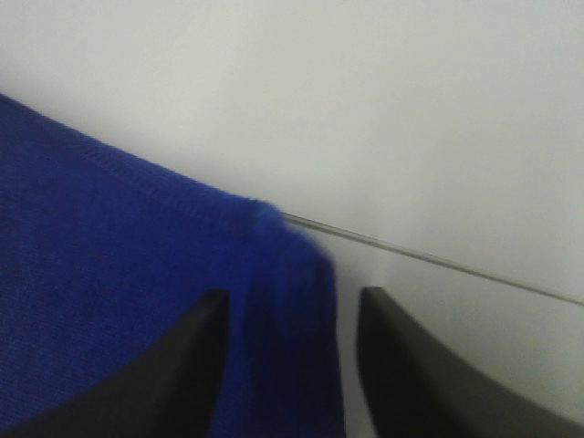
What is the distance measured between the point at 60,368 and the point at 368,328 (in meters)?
0.115

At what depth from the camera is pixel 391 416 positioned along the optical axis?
3.61 inches

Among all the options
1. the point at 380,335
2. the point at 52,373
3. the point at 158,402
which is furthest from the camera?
the point at 52,373

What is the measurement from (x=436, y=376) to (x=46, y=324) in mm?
145

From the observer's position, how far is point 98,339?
16.5 centimetres

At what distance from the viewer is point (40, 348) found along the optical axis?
0.163m

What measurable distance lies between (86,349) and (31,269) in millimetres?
39

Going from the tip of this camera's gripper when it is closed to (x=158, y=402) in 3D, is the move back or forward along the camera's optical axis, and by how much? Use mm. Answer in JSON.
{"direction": "back", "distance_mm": 52}

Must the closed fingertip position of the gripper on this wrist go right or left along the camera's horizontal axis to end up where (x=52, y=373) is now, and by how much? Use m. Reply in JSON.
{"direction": "left", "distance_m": 0.083}

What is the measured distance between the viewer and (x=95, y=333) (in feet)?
0.546

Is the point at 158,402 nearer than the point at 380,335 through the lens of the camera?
Yes

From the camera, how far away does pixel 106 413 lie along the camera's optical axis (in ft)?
0.214

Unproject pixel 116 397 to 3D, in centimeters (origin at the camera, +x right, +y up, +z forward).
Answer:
(-2.7, -3.0, 7.0)

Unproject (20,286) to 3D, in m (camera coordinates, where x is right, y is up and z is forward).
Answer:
(-0.101, -0.031, 0.172)

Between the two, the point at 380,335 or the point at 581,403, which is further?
the point at 581,403

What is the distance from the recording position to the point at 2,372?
15.9 centimetres

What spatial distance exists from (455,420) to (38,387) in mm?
147

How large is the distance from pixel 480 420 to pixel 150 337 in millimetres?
128

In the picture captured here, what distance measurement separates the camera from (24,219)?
0.184 m

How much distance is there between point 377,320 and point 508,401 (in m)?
0.033

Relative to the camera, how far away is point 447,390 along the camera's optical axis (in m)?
0.073

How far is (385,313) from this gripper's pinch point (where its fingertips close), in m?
0.029

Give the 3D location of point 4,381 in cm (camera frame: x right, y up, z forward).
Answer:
(-9.9, -6.1, 15.8)

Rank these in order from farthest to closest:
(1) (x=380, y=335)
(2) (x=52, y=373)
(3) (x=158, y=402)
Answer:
(2) (x=52, y=373) → (1) (x=380, y=335) → (3) (x=158, y=402)

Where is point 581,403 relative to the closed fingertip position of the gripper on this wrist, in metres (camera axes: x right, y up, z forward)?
(0.102, -0.039, 0.041)

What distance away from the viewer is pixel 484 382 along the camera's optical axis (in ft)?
0.250
